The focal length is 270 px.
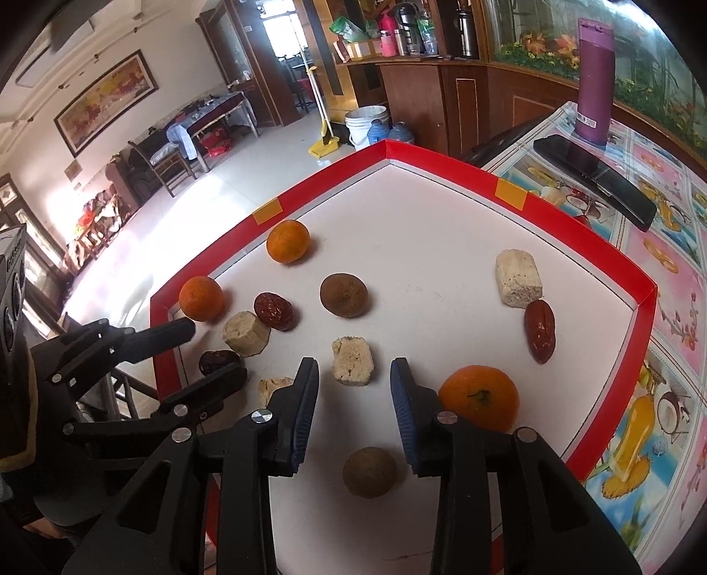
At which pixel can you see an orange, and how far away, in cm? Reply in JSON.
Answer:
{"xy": [479, 396], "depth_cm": 8.6}

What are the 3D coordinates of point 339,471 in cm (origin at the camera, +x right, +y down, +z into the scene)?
(-0.5, 8.1, 10.7)

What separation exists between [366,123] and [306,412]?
1.803 m

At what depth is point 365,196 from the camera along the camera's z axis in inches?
8.81

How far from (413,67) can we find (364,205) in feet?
4.563

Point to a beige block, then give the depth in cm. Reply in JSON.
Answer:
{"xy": [352, 361], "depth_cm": 12.6}

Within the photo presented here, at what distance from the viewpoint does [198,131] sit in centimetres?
241.4

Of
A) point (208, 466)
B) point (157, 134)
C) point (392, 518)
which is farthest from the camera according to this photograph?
point (157, 134)

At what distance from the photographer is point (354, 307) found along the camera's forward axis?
142mm

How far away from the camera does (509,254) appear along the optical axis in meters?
0.128

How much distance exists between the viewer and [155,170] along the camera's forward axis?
2.364 meters

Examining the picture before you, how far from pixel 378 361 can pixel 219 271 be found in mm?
157

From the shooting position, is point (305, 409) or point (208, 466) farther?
point (305, 409)

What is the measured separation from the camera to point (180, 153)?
100.28 inches

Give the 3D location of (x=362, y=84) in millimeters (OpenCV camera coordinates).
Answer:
(77, -1530, 1536)

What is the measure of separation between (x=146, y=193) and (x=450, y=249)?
4.551 metres

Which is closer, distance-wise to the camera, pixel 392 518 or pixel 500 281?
pixel 392 518

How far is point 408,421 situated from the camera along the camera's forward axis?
79 mm

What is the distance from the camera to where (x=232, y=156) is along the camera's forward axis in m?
2.834
